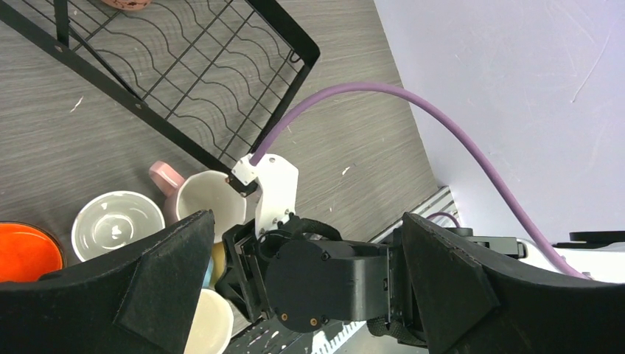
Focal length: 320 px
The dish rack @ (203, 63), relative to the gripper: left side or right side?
left
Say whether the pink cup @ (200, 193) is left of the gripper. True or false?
true
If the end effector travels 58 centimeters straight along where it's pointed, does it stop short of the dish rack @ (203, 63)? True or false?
false
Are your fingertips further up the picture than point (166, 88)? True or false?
false
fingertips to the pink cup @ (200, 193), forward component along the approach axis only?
144 millimeters
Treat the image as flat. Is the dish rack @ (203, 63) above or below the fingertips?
above
